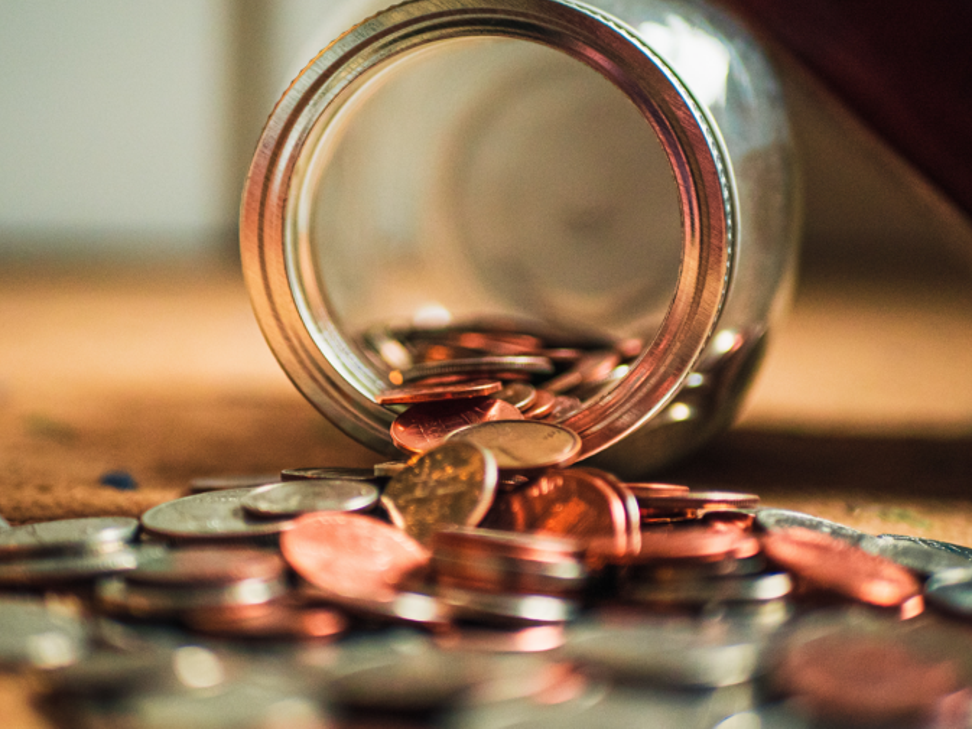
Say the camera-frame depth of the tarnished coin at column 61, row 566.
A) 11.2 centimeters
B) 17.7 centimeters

B

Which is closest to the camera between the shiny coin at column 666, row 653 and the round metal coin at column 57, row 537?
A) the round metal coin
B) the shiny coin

B

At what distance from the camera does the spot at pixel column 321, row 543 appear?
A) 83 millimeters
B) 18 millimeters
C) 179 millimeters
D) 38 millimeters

C

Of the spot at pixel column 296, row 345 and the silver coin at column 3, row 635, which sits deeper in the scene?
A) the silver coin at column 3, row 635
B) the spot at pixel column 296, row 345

B

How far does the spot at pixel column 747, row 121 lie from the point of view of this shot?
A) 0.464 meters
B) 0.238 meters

B

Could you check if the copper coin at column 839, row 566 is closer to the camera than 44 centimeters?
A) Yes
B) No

A

